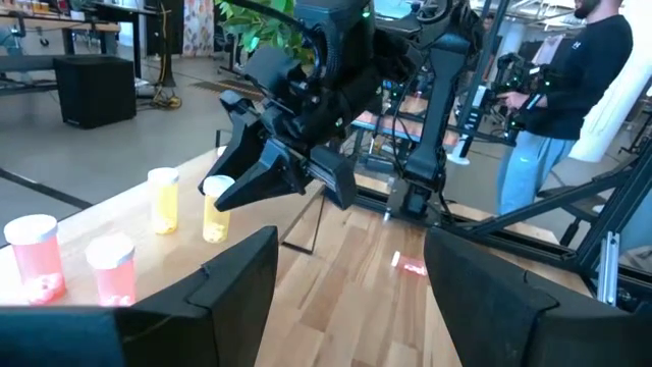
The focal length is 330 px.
Prompt: To pan the camera from the pink bottle at pixel (x=109, y=250) toward the yellow bottle at pixel (x=216, y=182), which way should it not turn, right or left?
Response: Left.

Prompt: With left and right reversed by mistake, which of the yellow bottle at pixel (x=216, y=182) or the white cap at pixel (x=31, y=229) would be picked as 'the one on the right'?
Response: The white cap.

Prompt: Moving the pink bottle at pixel (x=109, y=250) away from the photo's centre by pushing: which side is the pusher on, right or left?
Response: Right.

Prompt: Should someone who says the white cap at pixel (x=31, y=229) appears left of the gripper in the wrist camera view be corrected?
Response: No.

